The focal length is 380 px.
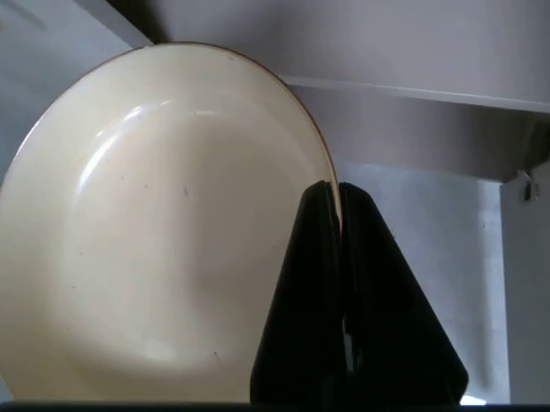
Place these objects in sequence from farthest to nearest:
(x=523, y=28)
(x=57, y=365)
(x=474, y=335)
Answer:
(x=474, y=335) → (x=523, y=28) → (x=57, y=365)

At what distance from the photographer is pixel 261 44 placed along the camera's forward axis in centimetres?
35.3

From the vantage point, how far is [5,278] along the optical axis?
0.165 m

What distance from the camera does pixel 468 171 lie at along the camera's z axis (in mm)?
553

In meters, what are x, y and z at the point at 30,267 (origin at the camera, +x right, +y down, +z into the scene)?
(-0.106, 0.027, 0.172)

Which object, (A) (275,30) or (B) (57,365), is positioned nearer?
(B) (57,365)

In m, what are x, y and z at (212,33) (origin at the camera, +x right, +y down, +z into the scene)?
(-0.059, -0.166, 0.366)

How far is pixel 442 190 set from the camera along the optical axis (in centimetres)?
67.6

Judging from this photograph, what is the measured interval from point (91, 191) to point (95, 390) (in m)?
0.087

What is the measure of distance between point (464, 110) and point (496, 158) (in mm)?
89

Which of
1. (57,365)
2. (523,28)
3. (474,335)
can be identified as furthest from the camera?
(474,335)

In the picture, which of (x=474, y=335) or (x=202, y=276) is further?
(x=474, y=335)

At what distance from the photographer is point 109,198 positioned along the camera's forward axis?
0.596ft

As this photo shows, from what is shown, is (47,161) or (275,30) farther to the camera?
(275,30)

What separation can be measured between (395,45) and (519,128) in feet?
1.095

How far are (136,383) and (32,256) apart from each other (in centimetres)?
7.2

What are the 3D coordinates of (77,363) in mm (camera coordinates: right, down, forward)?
(-82, 66, 164)

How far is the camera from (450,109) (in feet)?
1.841

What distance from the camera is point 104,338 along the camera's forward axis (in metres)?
0.170

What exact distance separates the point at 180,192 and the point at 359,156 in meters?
0.473

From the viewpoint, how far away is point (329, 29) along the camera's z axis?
1.106ft

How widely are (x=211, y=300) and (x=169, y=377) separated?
0.116ft

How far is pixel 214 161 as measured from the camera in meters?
0.168
